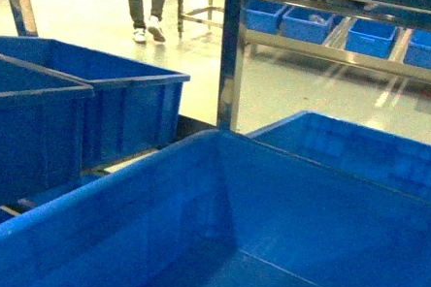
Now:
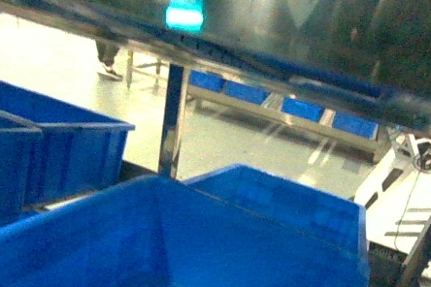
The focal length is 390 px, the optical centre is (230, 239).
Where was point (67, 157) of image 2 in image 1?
[122, 115]
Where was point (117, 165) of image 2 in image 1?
[174, 120]
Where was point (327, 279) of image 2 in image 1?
[425, 245]
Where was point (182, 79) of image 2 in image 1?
[238, 16]
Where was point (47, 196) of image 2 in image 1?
[105, 157]
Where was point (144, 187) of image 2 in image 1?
[204, 144]
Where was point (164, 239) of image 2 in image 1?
[229, 202]
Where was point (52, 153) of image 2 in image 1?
[106, 112]
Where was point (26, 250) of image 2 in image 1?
[80, 224]
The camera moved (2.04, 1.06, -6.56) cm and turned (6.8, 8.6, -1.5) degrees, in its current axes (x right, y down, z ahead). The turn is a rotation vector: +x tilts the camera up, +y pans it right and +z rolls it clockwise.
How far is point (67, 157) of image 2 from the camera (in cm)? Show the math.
Same point in image 1: (122, 115)
Lens distortion: small
Without the rotation = (122, 115) rotated by (-6.8, -8.6, 1.5) degrees = (63, 156)
Parallax in x = 63 - 67 = -4 px, too small to triangulate
Depth: about 85.3 cm
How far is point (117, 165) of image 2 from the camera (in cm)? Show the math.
Same point in image 1: (174, 120)
Lens distortion: small
Without the rotation = (174, 120) rotated by (-6.8, -8.6, 1.5) degrees = (118, 164)
Parallax in x = 118 - 117 = 1 px, too small to triangulate
Depth: about 106.6 cm
